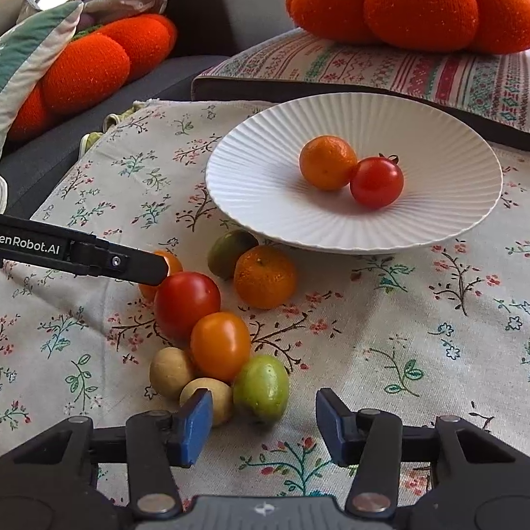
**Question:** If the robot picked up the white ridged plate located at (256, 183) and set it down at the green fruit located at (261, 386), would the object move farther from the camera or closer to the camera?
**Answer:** closer

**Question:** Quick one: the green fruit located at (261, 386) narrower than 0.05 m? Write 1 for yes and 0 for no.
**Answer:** 1

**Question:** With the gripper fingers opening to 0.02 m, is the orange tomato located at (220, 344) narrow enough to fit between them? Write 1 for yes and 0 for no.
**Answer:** 0

